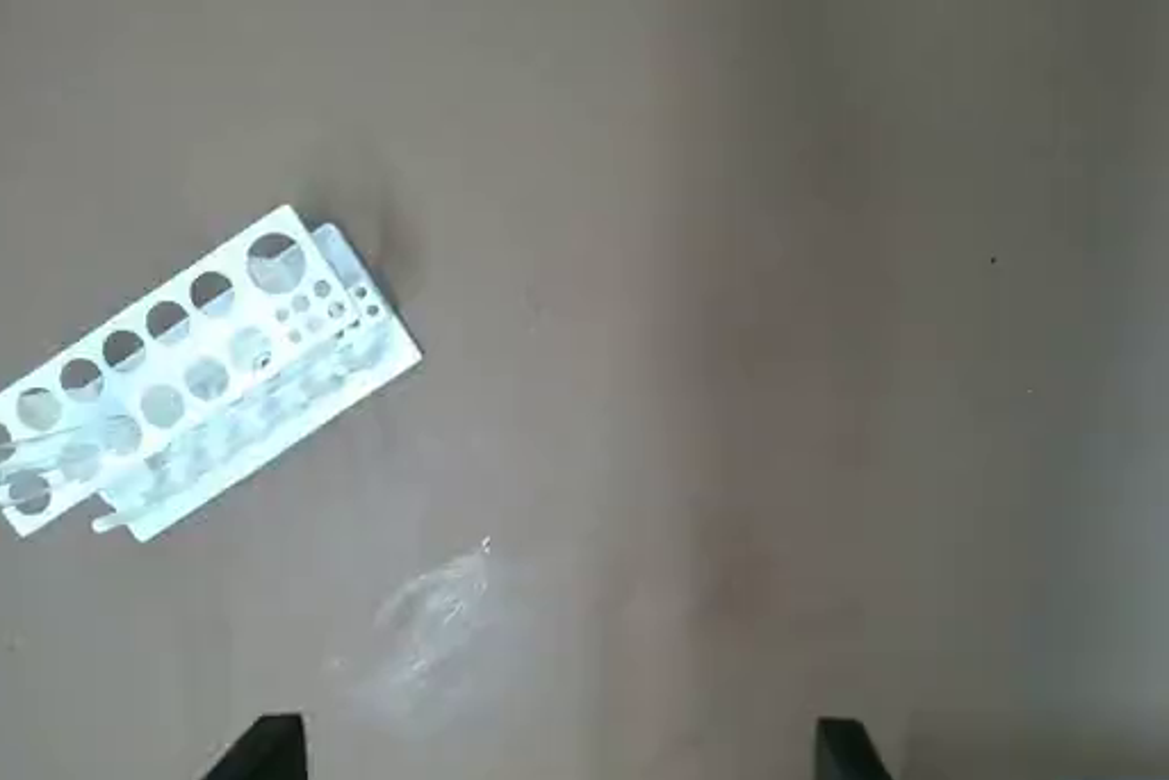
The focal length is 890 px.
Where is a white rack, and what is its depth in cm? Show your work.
Position in the image: (178, 379)
Opposite edges: (2, 514), (369, 271)
Apparent span = √((369 - 2)² + (514 - 271)²) = 440 px
Physical span ≈ 24.1 cm
Depth = focal length × physical span / apparent span = 890 × 24.1 / 440 = 48.7 cm
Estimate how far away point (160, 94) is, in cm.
53.7
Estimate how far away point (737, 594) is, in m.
0.591
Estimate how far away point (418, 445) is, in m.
0.571
